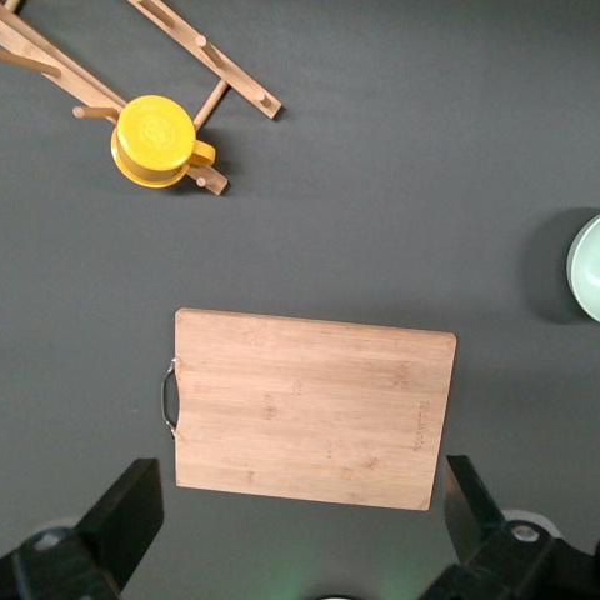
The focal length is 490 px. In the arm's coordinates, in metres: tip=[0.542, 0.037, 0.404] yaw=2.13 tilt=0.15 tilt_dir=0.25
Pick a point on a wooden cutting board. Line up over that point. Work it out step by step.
Wooden cutting board: pixel (301, 409)
Going straight down, the gripper lands at: (342, 279)
Gap right in the picture ≈ -0.052 m
Gap up in the picture ≈ -0.160 m
Picture right, in the arm's axes = (cos(yaw), sin(yaw)) = (cos(2.13), sin(2.13)) = (-0.531, 0.848)
Picture up, in the arm's axes = (-sin(yaw), cos(yaw)) = (-0.848, -0.531)
Move = gap right * picture right + gap up * picture up = -0.052 * (-0.531, 0.848) + (-0.160) * (-0.848, -0.531) = (0.163, 0.041) m
Target = tip + move = (0.542, 0.037) + (0.163, 0.041) = (0.705, 0.078) m
Length of the move = sqrt(0.163^2 + 0.041^2) = 0.168 m
Lined up to begin with (within 0.02 m)? 0.168 >= 0.02, so no
